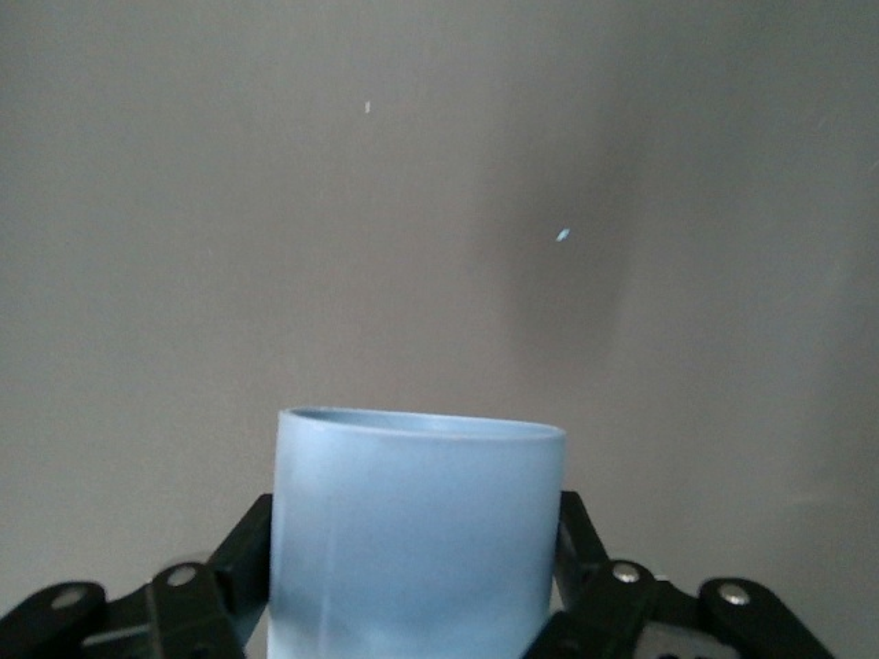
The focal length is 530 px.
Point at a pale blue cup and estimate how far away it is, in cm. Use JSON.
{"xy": [416, 521], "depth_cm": 10.5}
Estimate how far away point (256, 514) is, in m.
0.140
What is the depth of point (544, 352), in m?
0.367
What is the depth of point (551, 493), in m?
0.125
